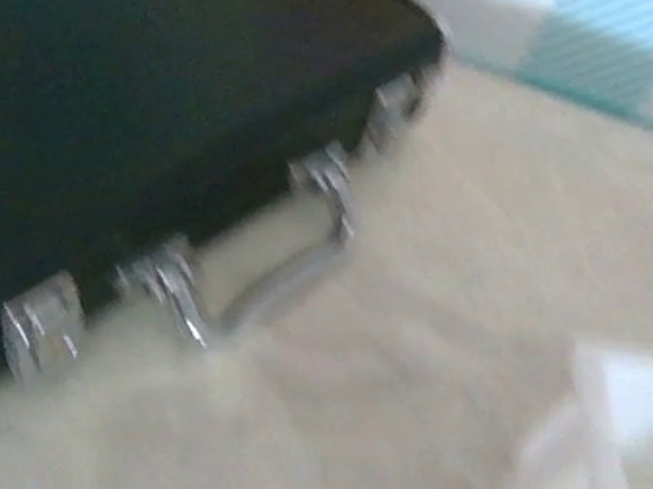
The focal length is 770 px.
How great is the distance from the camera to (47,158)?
271 millimetres

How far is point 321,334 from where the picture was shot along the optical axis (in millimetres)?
332

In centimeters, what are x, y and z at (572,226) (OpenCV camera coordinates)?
(13.7, -1.0, 41.8)

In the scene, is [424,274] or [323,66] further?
[424,274]

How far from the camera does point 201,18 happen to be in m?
0.339

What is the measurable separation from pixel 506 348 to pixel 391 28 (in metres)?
0.162

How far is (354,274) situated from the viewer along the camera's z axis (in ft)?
1.173

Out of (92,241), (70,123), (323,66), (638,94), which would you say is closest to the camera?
(92,241)

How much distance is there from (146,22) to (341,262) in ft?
0.436

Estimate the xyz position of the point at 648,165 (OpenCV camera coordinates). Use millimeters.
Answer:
(202, -49, 470)

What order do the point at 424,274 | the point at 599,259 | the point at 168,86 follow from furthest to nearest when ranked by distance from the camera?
the point at 599,259 → the point at 424,274 → the point at 168,86

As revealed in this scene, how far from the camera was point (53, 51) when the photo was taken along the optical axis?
0.305 metres

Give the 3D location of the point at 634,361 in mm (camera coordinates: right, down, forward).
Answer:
(108, 41, 258)

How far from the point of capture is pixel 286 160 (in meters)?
0.332

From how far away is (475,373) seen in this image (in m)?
0.338

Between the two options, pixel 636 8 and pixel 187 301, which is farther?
pixel 636 8

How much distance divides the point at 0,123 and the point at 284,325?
134 millimetres

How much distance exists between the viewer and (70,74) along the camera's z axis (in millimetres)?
299

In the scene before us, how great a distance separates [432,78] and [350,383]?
0.166 meters

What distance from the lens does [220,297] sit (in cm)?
33.0

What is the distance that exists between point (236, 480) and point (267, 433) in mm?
23

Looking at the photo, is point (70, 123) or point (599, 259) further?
point (599, 259)

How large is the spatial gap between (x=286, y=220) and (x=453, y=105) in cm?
15.1
